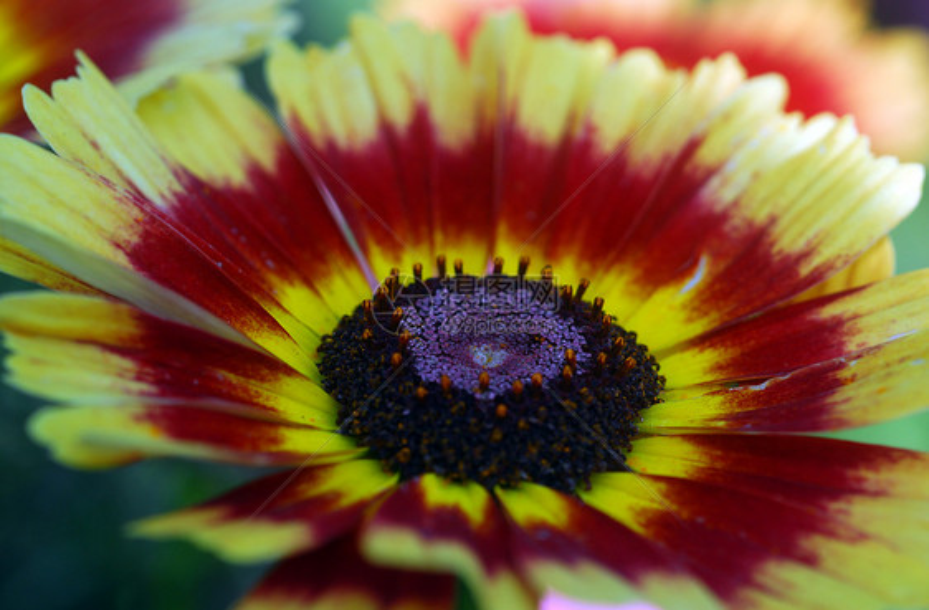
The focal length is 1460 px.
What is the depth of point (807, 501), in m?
0.079
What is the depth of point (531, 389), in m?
0.085
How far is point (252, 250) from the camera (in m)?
0.094
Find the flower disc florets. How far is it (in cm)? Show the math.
Position in the image: (488, 377)
Edges: (319, 361), (657, 397)
Size in pixels = sqrt((657 - 319)^2 + (397 - 361)^2) = 340 px
Actual size ≈ 2.0 cm
Depth = focal length * actual size / size in pixels = 1460 * 2.0 / 340 = 8.6 cm
